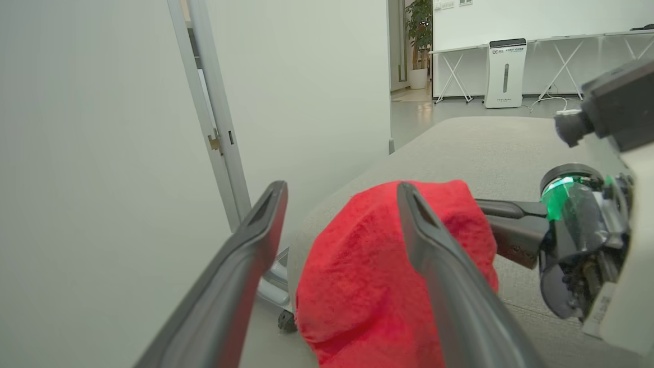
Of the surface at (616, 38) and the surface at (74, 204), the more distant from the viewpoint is the surface at (616, 38).
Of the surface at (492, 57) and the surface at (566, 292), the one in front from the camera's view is the surface at (566, 292).
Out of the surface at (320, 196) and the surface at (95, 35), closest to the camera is the surface at (95, 35).
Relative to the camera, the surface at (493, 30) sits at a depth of 108 inches.
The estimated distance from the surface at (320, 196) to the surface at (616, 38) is 116 inches.
